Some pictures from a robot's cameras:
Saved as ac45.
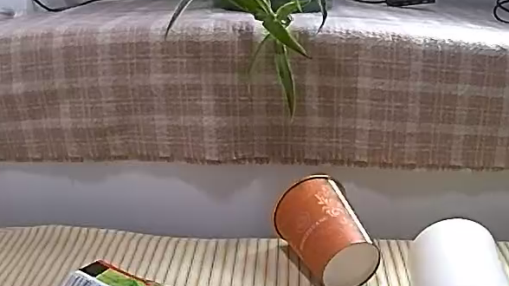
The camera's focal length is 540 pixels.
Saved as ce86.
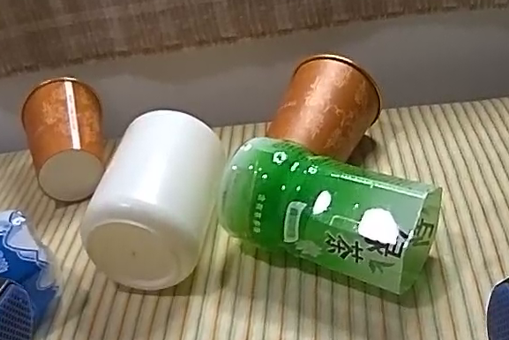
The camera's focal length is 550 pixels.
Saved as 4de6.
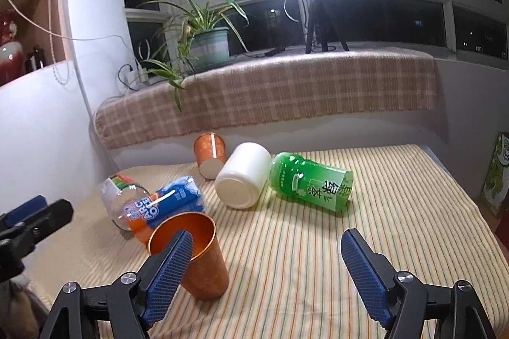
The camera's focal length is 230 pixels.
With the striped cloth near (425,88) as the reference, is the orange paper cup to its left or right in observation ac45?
Left

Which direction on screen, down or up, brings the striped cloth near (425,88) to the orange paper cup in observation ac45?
Down

